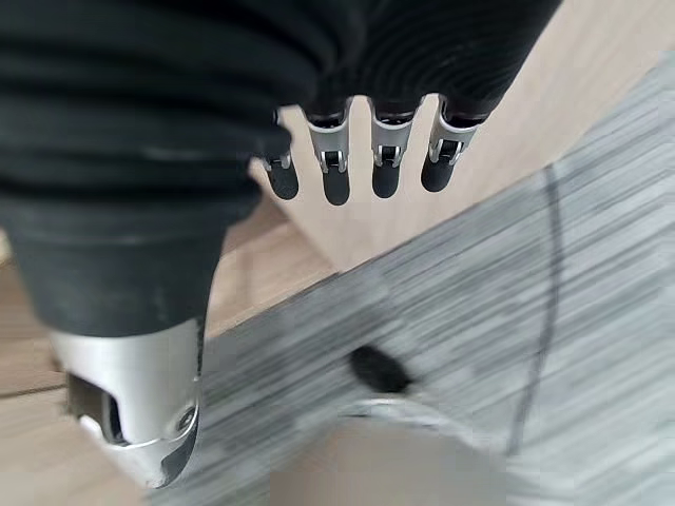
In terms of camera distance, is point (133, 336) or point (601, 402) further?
point (601, 402)

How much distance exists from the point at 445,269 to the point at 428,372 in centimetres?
18.6

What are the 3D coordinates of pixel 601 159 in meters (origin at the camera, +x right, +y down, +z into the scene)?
(0.509, -0.197, 0.605)

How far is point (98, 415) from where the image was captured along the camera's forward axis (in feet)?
0.240

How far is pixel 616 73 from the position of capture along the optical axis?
0.337 metres

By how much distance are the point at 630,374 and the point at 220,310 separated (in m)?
0.700

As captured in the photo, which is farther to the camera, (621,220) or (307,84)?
(621,220)

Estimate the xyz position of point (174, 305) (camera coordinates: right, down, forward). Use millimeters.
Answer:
(-27, 7, 61)

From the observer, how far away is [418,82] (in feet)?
0.263

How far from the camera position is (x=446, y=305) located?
59.8cm

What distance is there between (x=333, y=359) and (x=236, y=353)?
0.182 metres

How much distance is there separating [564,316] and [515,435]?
0.220m

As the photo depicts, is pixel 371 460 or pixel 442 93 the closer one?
pixel 442 93

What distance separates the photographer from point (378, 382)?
0.594 metres

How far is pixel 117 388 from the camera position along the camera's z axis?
0.224 feet

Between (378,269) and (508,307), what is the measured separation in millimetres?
235

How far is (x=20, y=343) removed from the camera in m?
0.395

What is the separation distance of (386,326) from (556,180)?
0.404 m

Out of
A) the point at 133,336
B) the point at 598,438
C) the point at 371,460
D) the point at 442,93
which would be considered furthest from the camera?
the point at 598,438

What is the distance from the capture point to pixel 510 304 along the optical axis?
58.7 cm

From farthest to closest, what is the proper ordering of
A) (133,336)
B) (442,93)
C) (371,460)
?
(371,460) > (442,93) > (133,336)

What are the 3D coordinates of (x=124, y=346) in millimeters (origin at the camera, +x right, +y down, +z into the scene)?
(-36, 14, 61)

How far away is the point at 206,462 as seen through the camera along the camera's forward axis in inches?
23.85
